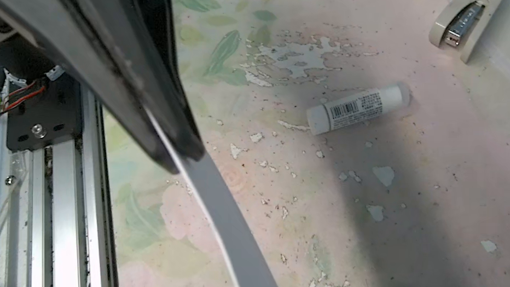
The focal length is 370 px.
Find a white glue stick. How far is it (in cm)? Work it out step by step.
Location: (361, 107)
Edges: (308, 122), (409, 93)
Apparent size = sqrt((409 - 308)**2 + (122 - 93)**2) = 105 px
True size ~ 10.3 cm
Depth = focal length * true size / apparent size = 370 * 10.3 / 105 = 36.3 cm
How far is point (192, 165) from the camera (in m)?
0.090
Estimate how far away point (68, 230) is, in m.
0.334
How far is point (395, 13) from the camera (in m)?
0.430
